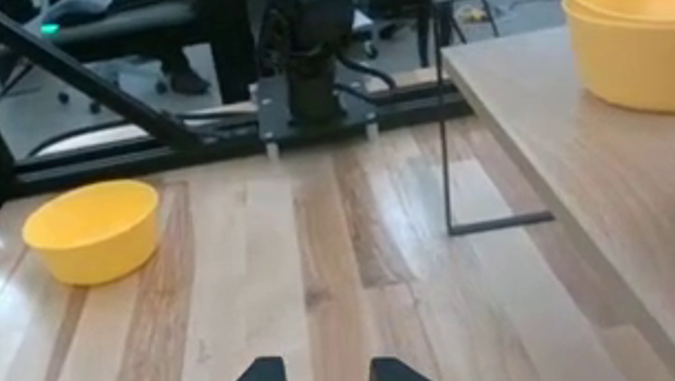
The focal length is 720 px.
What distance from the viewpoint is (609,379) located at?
420 mm

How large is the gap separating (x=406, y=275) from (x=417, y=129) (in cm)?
27.3

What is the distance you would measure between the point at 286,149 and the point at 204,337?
0.317 m

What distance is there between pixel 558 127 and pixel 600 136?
0.076 ft

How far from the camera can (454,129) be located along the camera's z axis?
76.5cm

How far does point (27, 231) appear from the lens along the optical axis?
0.589 m

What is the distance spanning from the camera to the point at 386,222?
0.612m

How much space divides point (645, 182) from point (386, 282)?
0.815ft

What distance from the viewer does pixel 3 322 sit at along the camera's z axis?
0.547 meters

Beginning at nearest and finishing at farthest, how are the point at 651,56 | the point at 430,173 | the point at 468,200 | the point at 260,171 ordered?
the point at 651,56 → the point at 468,200 → the point at 430,173 → the point at 260,171

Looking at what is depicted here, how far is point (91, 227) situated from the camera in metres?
0.625

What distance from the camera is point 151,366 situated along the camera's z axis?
47.7cm

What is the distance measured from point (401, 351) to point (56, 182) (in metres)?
0.485

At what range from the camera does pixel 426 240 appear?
57.9 cm

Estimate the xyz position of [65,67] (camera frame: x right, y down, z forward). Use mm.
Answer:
(-281, -127, 728)

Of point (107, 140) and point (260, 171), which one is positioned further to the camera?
point (107, 140)

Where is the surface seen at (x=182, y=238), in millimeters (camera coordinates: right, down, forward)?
(-140, 43, 635)

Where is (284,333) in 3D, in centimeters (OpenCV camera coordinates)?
(-3.8, 10.0, 49.4)

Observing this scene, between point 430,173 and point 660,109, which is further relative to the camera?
point 430,173

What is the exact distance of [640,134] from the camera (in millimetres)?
356

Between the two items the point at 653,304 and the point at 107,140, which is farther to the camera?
the point at 107,140

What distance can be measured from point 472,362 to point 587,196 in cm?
17.0

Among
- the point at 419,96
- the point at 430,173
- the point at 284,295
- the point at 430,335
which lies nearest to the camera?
the point at 430,335
